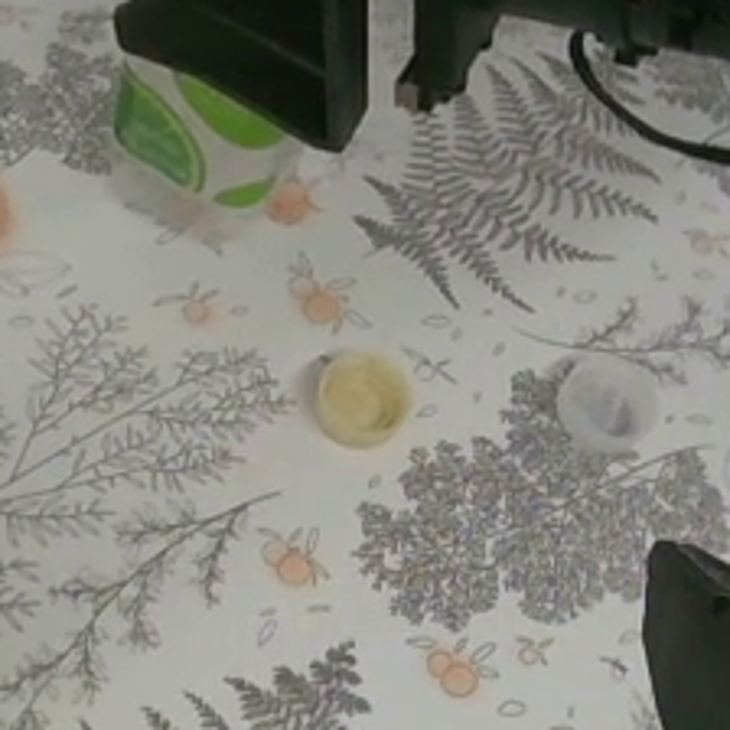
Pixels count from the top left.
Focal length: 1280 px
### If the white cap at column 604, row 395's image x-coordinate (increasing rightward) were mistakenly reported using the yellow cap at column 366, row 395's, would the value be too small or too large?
too small

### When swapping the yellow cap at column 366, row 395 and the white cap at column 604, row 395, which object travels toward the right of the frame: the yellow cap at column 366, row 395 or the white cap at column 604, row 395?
the yellow cap

